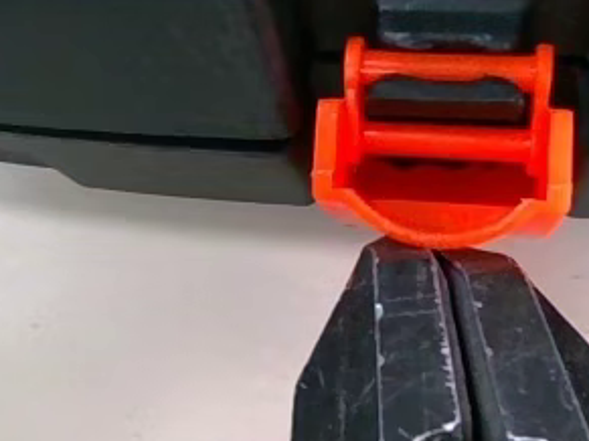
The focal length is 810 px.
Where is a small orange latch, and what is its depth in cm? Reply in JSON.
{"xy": [438, 156], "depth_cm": 8.5}
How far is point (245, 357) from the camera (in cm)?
11.5
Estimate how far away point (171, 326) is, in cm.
11.9
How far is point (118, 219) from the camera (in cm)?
12.6
